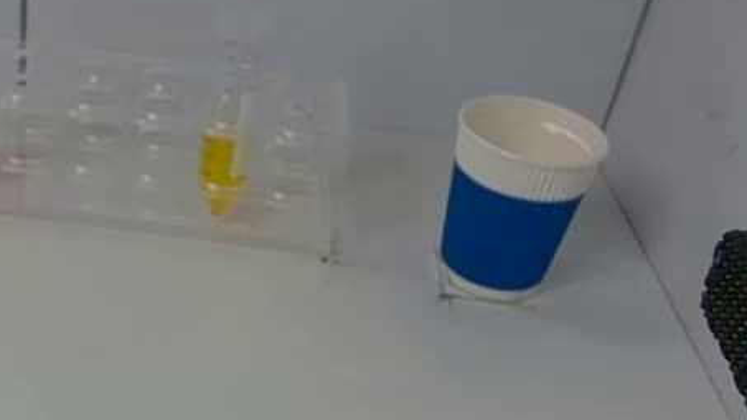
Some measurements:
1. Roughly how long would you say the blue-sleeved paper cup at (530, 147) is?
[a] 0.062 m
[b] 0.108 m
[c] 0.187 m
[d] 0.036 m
[b] 0.108 m
